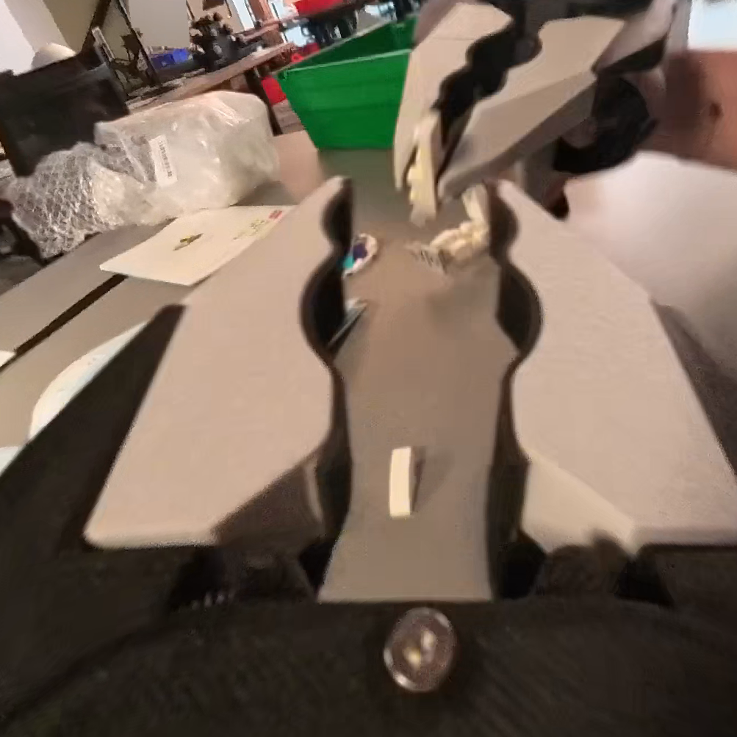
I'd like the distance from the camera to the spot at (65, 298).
56.9 cm
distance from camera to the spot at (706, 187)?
33.3 cm
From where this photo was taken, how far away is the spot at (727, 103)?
23.9 cm
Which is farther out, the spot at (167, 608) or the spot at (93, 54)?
the spot at (93, 54)
